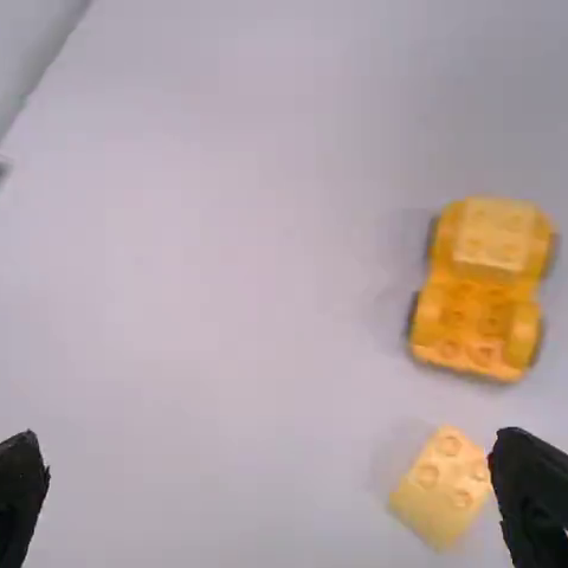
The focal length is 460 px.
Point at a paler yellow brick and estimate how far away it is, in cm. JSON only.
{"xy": [494, 234], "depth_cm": 22.9}
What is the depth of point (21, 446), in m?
0.086
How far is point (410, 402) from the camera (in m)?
0.243
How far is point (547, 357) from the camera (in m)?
0.235
